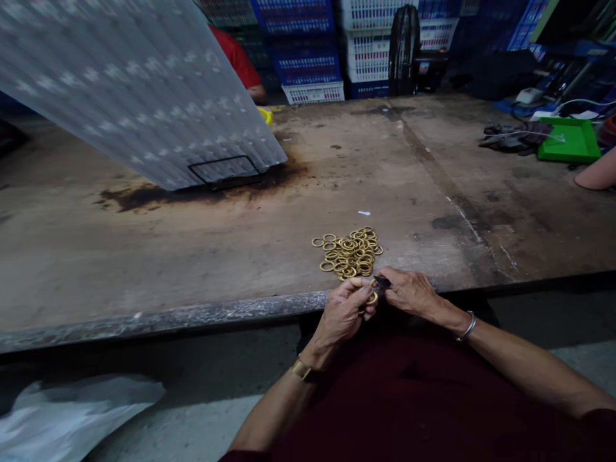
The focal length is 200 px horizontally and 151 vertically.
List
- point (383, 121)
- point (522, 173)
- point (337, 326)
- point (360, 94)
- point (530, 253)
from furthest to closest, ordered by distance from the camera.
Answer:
1. point (360, 94)
2. point (383, 121)
3. point (522, 173)
4. point (530, 253)
5. point (337, 326)

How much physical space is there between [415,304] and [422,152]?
631 millimetres

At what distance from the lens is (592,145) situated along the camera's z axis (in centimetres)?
40.2

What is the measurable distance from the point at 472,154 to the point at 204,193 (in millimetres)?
847

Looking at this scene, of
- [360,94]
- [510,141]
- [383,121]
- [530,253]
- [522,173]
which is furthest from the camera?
[360,94]

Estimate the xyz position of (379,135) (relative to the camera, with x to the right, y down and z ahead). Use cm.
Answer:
(25.8, -46.0, 70.3)

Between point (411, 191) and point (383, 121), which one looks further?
point (383, 121)

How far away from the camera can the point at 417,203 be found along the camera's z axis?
0.471 metres

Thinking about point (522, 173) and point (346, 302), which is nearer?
point (346, 302)

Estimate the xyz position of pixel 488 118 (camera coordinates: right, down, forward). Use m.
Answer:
(0.692, -0.586, 0.635)

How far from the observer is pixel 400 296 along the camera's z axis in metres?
0.275

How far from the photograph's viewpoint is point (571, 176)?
39.2cm

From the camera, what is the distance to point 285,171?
69.1 centimetres

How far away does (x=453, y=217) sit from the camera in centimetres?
41.7

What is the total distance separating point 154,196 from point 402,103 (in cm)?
105.6

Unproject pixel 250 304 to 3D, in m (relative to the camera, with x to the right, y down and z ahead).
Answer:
(-0.100, 0.183, 0.432)

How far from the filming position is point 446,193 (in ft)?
1.537

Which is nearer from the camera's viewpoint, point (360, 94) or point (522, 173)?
point (522, 173)

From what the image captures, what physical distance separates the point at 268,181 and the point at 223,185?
136 mm

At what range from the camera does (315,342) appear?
0.283m

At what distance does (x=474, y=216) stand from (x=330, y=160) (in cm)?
49.1

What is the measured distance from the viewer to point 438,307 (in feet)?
0.817

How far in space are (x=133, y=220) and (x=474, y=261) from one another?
0.864 meters
